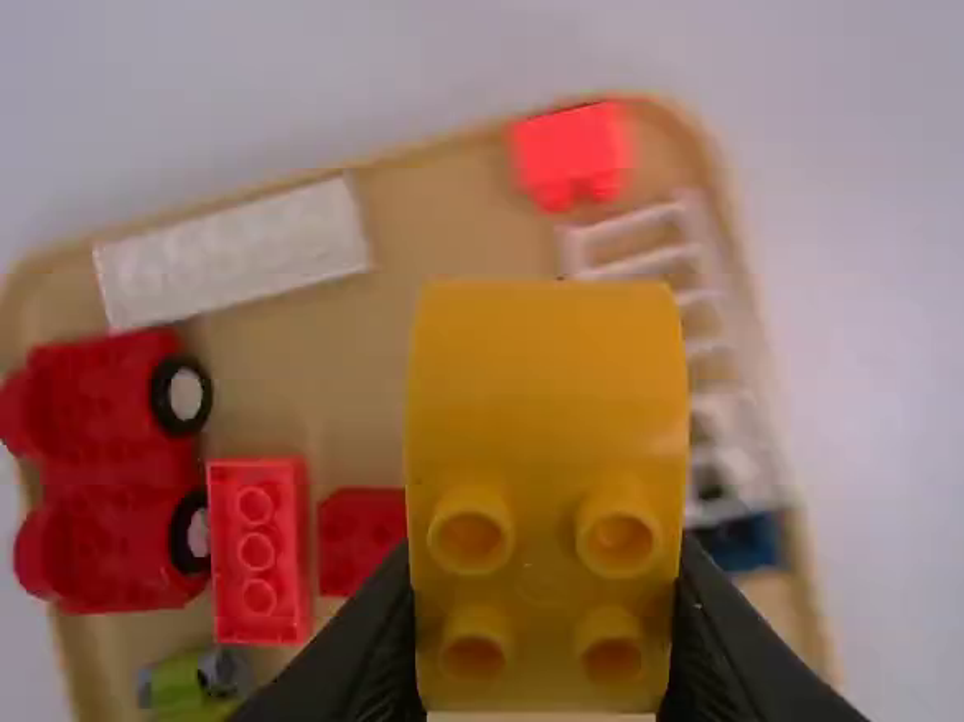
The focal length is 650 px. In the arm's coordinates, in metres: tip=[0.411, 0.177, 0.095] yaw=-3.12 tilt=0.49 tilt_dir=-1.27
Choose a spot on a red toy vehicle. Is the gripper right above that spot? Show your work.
Red toy vehicle: pixel (107, 412)
Going straight down, the gripper lands at: (544, 566)
Gap right in the picture ≈ -0.157 m
Gap up in the picture ≈ 0.010 m
Picture right, in the arm's axes = (cos(yaw), sin(yaw)) = (cos(-3.12), sin(-3.12)) = (-1.000, -0.022)
Picture up, in the arm's axes = (-sin(yaw), cos(yaw)) = (0.022, -1.000)
Move = gap right × picture right + gap up × picture up = -0.157 × (-1.000, -0.022) + 0.010 × (0.022, -1.000) = (0.157, -0.007) m
Goal = tip + move = (0.411, 0.177) + (0.157, -0.007) = (0.568, 0.170) m
Distance to move = √(0.157² + (-0.007)²) = 0.157 m
Lined up (within 0.02 m)? 0.157 ≥ 0.02, so no
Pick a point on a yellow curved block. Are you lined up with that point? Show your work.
Yellow curved block: pixel (547, 445)
Going straight down, the gripper lands at: (544, 566)
Gap right in the picture ≈ 0.002 m
Gap up in the picture ≈ 0.020 m
Picture right, in the arm's axes = (cos(yaw), sin(yaw)) = (cos(-3.12), sin(-3.12)) = (-1.000, -0.022)
Picture up, in the arm's axes = (-sin(yaw), cos(yaw)) = (0.022, -1.000)
Move = gap right × picture right + gap up × picture up = 0.002 × (-1.000, -0.022) + 0.020 × (0.022, -1.000) = (-0.002, -0.020) m
Goal = tip + move = (0.411, 0.177) + (-0.002, -0.020) = (0.409, 0.157) m
Distance to move = √((-0.002)² + (-0.020)²) = 0.02010 m
Lined up (within 0.02 m)? 0.02010 ≥ 0.02, so no
